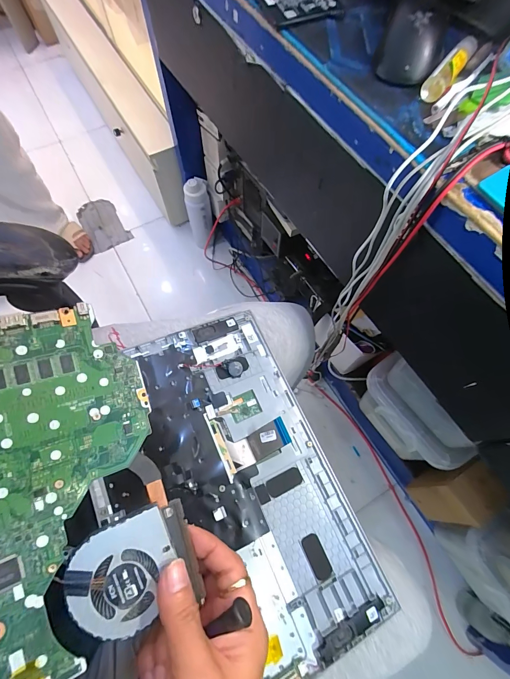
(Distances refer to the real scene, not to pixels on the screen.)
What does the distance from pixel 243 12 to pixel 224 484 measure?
0.57m

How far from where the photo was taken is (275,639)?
294 millimetres

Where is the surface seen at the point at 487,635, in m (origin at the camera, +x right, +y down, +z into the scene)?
(0.517, 0.659, 0.712)

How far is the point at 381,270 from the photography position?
1.238 feet

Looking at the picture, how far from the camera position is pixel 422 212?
30.2 centimetres

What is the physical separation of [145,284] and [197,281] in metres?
0.21

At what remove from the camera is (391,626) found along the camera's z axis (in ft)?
1.01

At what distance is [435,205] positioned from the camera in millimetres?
289

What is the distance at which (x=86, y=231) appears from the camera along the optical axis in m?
1.21

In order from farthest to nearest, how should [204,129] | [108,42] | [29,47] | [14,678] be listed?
[29,47], [108,42], [204,129], [14,678]

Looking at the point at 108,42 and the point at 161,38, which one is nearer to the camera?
the point at 161,38

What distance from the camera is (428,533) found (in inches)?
33.72

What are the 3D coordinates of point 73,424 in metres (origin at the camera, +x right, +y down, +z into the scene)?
(-0.125, 0.059, 0.222)

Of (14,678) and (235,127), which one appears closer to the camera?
(14,678)

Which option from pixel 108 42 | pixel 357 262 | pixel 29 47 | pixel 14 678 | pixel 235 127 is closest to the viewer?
pixel 14 678

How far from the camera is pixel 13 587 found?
19.0 cm

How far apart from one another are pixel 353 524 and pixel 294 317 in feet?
0.83

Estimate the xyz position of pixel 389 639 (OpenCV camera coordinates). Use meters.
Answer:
(0.128, 0.285, 0.305)

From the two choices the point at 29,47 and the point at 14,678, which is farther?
the point at 29,47

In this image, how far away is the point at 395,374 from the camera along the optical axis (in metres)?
0.64

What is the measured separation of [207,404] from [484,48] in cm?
47.9

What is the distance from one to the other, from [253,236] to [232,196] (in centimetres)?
13.5

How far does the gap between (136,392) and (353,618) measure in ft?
0.97
